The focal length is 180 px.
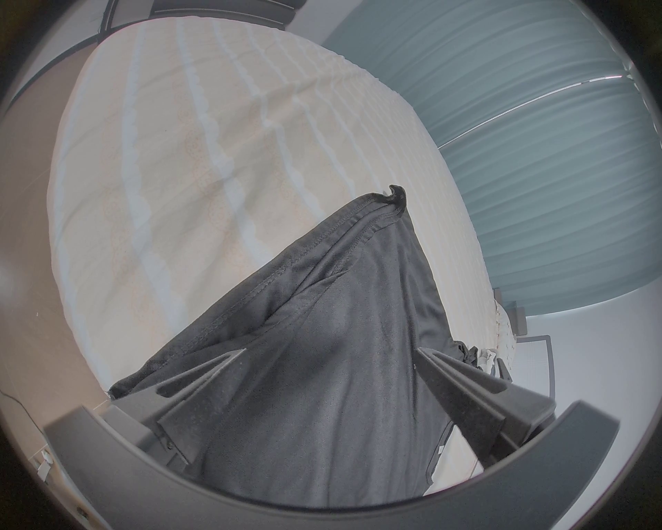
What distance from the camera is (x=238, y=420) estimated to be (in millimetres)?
90

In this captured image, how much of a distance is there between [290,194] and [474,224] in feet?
5.303

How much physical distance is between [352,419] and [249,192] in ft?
0.785

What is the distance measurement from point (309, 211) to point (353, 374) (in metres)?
0.170

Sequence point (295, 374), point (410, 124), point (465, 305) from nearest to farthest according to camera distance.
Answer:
point (295, 374) < point (465, 305) < point (410, 124)

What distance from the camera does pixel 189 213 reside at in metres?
0.106

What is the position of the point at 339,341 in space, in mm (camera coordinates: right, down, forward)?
(9, 72, 161)

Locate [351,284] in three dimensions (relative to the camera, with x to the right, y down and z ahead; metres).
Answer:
(0.022, 0.020, 0.185)

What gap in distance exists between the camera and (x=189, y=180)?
4.29 inches

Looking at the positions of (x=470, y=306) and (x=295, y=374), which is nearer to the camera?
(x=295, y=374)

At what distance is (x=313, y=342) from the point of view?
0.478ft

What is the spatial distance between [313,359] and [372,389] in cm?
8.8

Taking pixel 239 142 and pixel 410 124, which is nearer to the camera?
pixel 239 142

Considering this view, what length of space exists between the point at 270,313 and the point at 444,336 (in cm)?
33.8

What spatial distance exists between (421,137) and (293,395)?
0.973 metres

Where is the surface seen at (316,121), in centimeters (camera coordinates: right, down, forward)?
(-2.1, -20.6, 21.5)

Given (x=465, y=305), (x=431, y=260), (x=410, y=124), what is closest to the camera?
(x=431, y=260)

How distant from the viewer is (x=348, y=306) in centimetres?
17.7

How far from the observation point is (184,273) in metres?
0.100

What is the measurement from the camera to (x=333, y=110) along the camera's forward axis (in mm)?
250

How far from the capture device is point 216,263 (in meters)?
0.115

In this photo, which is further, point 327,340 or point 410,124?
point 410,124

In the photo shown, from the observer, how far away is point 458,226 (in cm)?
60.1
